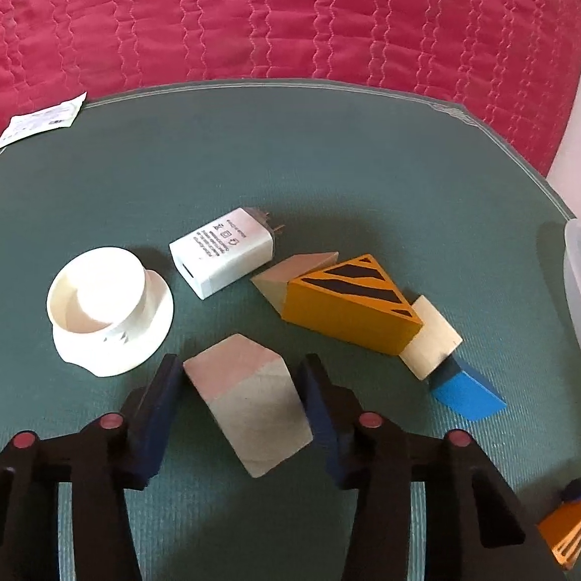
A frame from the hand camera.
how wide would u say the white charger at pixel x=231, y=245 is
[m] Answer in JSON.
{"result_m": 0.031}
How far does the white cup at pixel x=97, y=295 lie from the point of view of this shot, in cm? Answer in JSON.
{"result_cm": 12.8}
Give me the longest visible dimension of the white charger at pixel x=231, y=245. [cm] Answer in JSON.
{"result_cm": 4.9}
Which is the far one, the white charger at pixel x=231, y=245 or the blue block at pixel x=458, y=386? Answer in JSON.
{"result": "white charger"}
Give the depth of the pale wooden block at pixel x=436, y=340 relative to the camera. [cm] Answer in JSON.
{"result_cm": 11.9}
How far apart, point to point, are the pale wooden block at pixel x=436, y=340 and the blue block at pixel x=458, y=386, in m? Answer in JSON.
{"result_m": 0.024}
